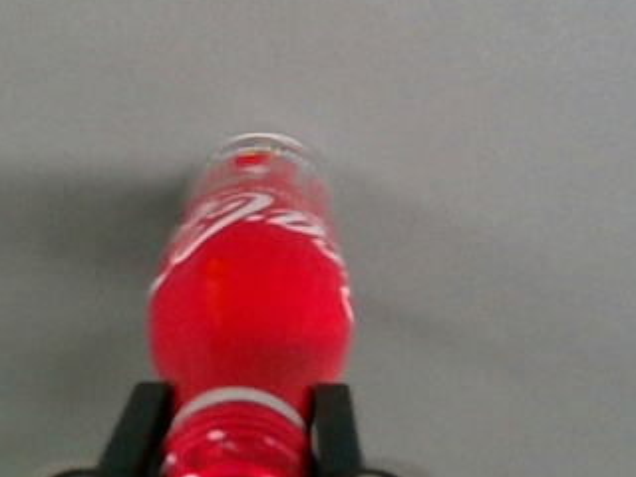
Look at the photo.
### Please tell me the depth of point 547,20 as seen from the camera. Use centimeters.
~27.8 centimeters

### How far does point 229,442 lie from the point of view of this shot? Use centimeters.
~12.5 centimeters

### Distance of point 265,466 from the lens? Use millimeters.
~123 millimeters

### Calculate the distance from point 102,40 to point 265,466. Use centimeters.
~19.4 centimeters

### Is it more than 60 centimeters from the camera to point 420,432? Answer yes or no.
no

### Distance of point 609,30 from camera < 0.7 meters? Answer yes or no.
yes

